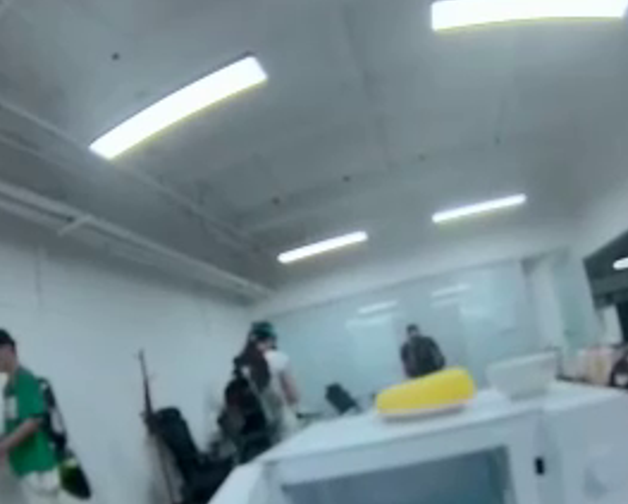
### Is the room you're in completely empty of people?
No, there are people in the room.

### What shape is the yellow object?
It is elongated with rounded ends.

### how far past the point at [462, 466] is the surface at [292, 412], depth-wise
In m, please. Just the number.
1.62

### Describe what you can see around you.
You are looking up across a blurry, white-walled room with several bright ceiling lights and pipes along the left side. A white boxy object with a dark front panel is in the foreground, with a yellow item and a pale bowl-like container on top. A few people are in the background, including one in a green shirt at the left edge, near some dark chairs or equipment.

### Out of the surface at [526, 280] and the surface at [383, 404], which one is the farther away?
surface at [526, 280]

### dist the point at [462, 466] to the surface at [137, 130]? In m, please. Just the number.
2.59

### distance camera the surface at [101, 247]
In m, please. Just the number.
3.54

